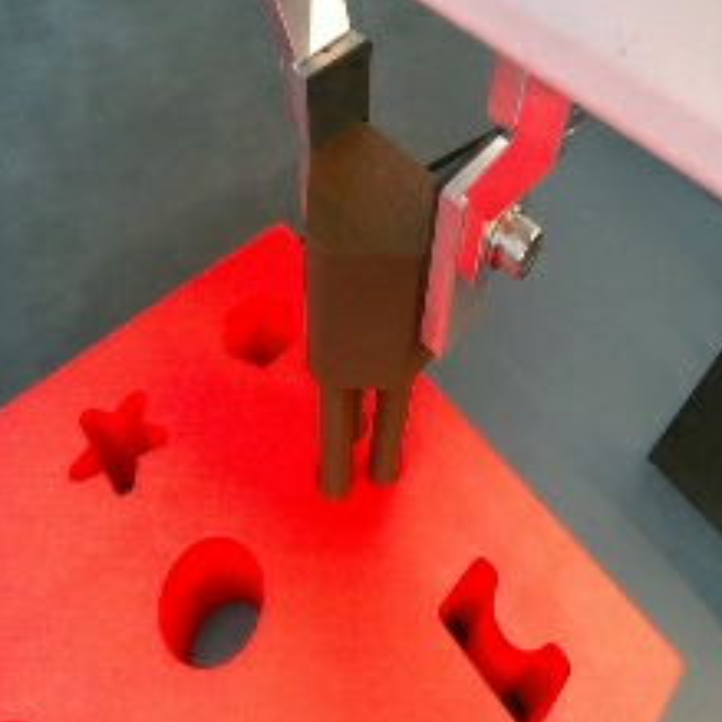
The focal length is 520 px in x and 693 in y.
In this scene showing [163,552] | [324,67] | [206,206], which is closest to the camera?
[324,67]

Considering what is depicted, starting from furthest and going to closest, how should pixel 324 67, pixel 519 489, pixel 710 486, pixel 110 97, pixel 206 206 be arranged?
pixel 206 206, pixel 110 97, pixel 710 486, pixel 519 489, pixel 324 67

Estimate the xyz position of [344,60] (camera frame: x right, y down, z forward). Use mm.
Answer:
(-4, -57, 130)

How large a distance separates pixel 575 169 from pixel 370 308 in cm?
34.1

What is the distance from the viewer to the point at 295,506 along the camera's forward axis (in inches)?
7.80

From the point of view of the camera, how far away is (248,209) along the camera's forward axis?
319 millimetres

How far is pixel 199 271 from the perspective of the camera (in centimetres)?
30.6

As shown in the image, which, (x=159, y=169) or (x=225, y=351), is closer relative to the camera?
(x=225, y=351)

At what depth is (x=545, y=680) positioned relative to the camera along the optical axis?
7.30 inches

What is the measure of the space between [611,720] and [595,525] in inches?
3.92

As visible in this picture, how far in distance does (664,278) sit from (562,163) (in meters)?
0.107

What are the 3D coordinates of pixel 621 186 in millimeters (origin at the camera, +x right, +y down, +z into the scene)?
(202, -102, 402)

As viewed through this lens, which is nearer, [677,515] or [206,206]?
[677,515]

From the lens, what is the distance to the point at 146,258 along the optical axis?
0.953ft

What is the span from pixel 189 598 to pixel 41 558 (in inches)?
2.11

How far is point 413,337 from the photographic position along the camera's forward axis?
138 mm

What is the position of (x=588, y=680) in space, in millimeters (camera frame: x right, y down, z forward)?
(77, 81, 174)

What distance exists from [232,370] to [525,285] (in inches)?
8.01

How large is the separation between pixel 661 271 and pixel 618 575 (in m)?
0.184

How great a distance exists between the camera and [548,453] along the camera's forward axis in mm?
278

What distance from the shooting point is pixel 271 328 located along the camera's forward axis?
0.855 feet

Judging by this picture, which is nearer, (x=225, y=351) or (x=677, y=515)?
(x=225, y=351)

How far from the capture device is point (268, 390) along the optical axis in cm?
22.3
